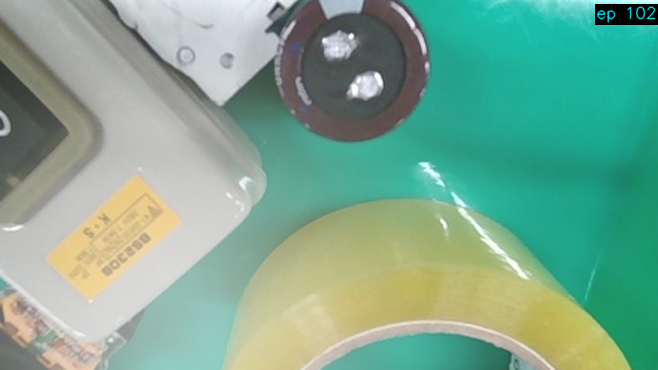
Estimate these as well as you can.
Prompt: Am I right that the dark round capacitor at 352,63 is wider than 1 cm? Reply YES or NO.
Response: YES

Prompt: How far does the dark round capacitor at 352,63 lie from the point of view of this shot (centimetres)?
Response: about 11.2 cm

